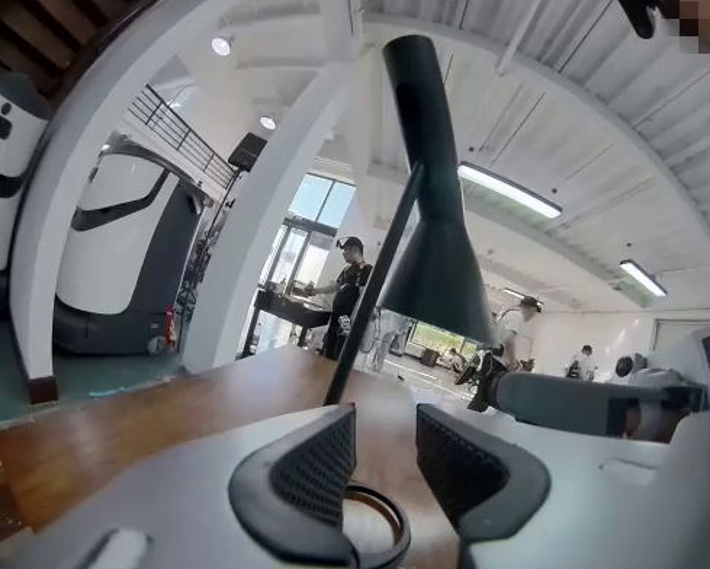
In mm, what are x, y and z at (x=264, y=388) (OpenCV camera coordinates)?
(-253, 280, 553)

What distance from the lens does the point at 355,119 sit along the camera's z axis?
189.6 centimetres

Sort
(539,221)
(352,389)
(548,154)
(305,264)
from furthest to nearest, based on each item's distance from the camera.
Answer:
(305,264)
(539,221)
(548,154)
(352,389)

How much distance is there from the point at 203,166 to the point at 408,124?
771.8 centimetres

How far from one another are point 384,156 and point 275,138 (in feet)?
5.988

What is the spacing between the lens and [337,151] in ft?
19.775

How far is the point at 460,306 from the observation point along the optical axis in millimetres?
176

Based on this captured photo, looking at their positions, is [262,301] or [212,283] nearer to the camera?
[212,283]

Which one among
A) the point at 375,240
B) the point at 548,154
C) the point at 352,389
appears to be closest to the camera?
the point at 352,389

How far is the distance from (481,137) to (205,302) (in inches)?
102.04

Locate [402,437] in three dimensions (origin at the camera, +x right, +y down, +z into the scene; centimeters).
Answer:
(12.1, 41.7, 50.4)

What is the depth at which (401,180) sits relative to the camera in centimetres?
274.1

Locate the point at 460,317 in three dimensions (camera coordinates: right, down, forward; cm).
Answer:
(9.2, 2.8, 17.6)

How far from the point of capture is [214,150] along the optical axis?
5323mm

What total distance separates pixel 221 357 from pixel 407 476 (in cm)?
120.7

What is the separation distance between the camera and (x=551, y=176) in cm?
160.8

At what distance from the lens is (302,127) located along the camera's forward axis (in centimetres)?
120.6

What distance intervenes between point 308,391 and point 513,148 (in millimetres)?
2521

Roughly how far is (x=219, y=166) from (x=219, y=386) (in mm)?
7873

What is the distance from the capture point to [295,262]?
7.074 m

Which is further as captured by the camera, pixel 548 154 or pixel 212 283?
pixel 548 154

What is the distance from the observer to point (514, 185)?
1.651 meters

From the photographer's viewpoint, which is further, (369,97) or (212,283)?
(369,97)
